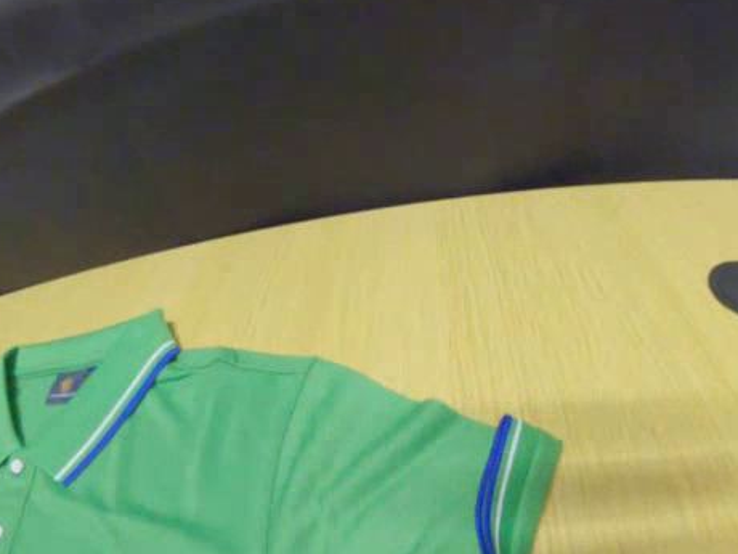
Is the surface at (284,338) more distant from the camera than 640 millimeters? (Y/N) N
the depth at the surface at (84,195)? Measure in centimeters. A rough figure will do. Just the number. 37
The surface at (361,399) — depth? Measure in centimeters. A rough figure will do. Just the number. 23
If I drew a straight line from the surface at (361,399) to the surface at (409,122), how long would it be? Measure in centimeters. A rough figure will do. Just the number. 22
